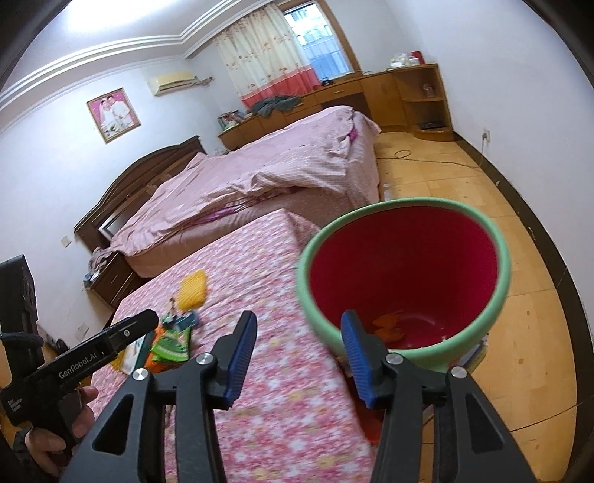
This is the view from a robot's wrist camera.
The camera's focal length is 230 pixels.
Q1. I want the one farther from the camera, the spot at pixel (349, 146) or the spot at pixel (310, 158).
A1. The spot at pixel (349, 146)

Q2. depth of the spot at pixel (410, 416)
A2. ~4.9 centimeters

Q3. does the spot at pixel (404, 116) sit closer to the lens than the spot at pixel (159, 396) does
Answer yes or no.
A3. No

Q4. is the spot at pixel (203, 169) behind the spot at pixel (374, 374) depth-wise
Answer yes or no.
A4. Yes

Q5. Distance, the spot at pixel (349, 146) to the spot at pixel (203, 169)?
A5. ~191.4 centimeters

